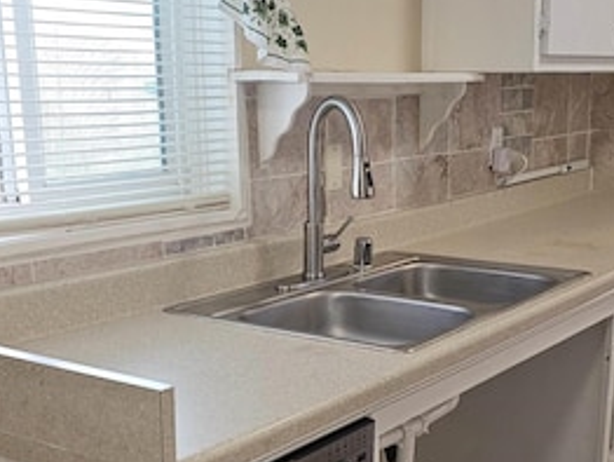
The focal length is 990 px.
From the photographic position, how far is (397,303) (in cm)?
213

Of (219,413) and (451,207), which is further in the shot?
(451,207)

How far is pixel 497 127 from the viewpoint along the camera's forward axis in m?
3.11

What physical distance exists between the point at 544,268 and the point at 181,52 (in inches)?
38.0

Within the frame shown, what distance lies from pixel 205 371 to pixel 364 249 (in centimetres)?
84

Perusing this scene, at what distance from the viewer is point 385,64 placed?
2.56 meters

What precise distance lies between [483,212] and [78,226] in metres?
1.52

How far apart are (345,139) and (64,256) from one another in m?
0.86

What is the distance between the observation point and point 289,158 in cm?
230

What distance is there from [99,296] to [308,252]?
517 millimetres

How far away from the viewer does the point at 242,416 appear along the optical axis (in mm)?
1304

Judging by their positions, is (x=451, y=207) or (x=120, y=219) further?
(x=451, y=207)

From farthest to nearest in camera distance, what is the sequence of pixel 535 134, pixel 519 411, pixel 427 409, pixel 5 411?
pixel 535 134, pixel 519 411, pixel 427 409, pixel 5 411

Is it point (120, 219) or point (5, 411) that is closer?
point (5, 411)

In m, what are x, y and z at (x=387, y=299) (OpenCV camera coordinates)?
(0.18, 0.15, 2.15)

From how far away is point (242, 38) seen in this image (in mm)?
2125

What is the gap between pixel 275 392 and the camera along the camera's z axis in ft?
4.63

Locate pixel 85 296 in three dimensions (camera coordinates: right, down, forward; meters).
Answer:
(-0.40, 0.12, 1.82)

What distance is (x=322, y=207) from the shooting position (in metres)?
2.17

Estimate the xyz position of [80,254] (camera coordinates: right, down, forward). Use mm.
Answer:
(-416, 46, 1842)

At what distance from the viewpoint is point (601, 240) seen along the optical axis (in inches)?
107

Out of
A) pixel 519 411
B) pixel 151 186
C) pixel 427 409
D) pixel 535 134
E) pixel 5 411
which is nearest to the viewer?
pixel 5 411

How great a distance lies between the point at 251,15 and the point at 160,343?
0.65 meters
